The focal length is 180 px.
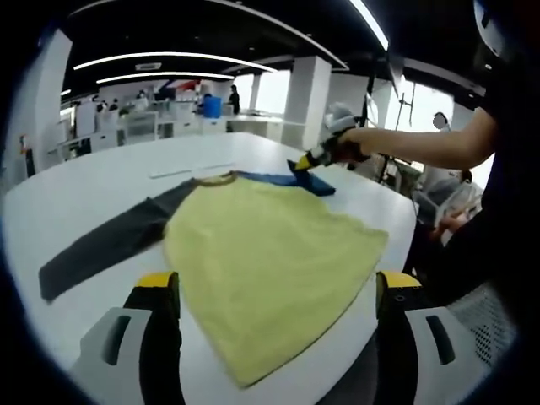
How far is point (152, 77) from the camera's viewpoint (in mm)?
4085

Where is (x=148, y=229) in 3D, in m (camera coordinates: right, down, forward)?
(-0.207, 0.051, 0.232)

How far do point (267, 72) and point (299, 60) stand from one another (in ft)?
6.045

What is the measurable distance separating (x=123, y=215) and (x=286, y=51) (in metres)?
5.113

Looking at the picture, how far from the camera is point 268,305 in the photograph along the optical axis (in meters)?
0.181

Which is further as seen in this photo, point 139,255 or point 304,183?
point 304,183

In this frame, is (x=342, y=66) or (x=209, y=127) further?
(x=342, y=66)

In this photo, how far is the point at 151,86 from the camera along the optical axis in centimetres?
416.1

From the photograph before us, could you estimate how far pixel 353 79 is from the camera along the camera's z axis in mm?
3888

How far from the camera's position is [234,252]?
247mm

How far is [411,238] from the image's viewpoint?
1.099 feet

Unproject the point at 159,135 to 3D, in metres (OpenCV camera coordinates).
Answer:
(-1.563, -0.833, 1.906)

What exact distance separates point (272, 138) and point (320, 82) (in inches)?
88.38

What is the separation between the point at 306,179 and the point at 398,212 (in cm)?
30.4

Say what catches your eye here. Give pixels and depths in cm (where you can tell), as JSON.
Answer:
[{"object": "grey sleeve", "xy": [105, 240]}, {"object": "white tabletop", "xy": [101, 181]}, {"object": "long-sleeved shirt", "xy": [270, 270], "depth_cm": 22.9}]

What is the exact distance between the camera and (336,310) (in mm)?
181

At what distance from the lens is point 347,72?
3934 mm
